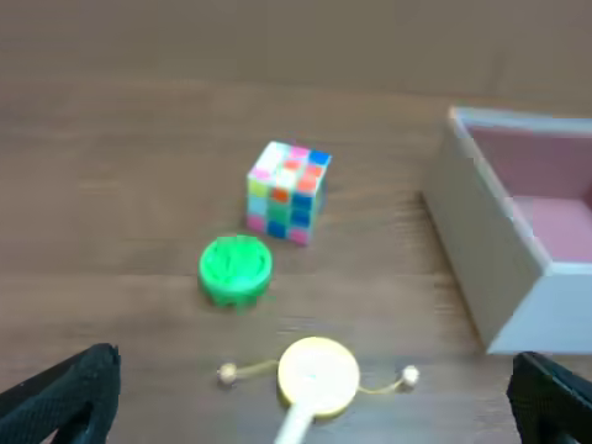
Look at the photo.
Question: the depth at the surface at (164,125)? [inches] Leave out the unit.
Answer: 18.7

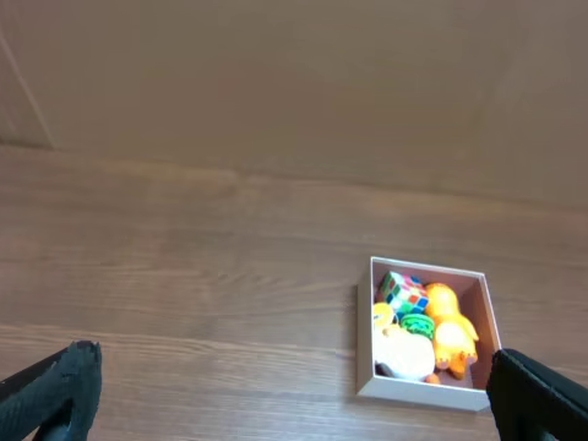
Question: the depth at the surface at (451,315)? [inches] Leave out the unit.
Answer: 24.8

